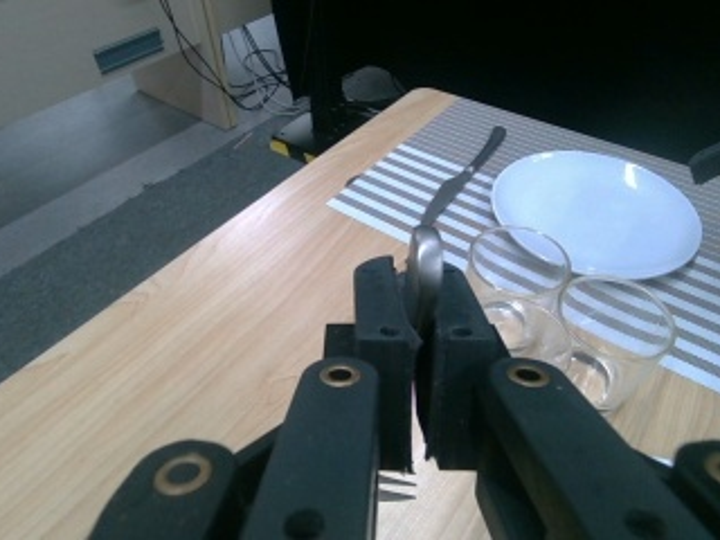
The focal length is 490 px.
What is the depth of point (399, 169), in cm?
58.1
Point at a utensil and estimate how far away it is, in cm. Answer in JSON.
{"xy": [451, 185], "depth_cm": 55.1}
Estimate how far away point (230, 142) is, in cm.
173.9
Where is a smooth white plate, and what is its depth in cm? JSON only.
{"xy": [622, 221], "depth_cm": 50.1}
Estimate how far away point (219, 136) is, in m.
1.773
